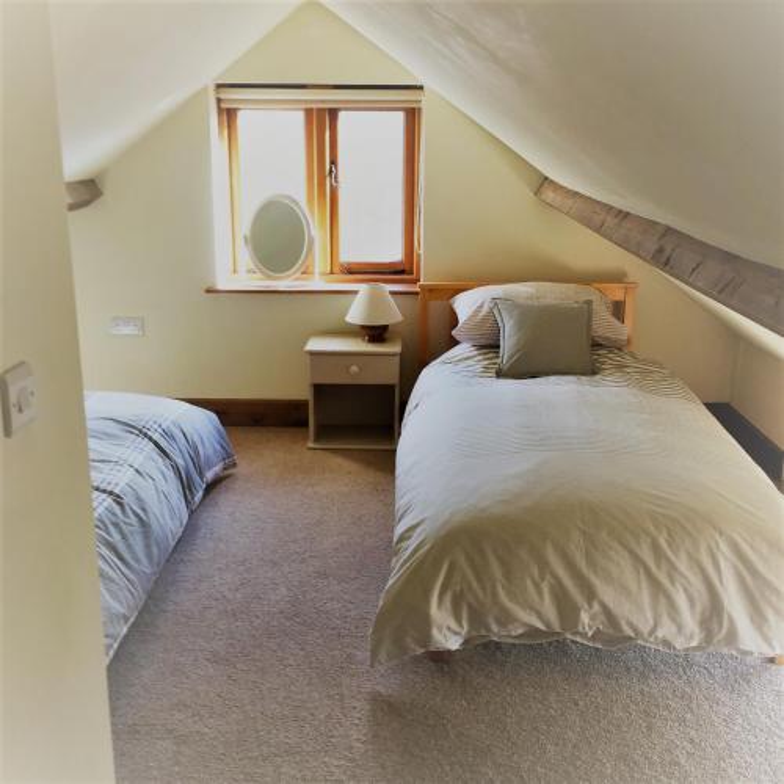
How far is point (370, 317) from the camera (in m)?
3.957
